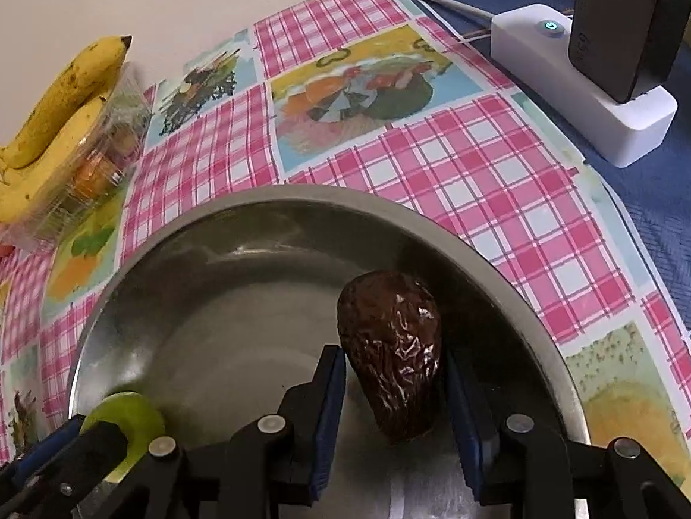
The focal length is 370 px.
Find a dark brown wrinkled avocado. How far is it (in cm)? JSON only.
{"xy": [393, 347], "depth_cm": 10.7}
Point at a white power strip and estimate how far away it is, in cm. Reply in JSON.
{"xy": [584, 80], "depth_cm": 14.6}
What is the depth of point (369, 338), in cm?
10.9
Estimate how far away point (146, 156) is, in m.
0.24
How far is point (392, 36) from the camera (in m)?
0.23
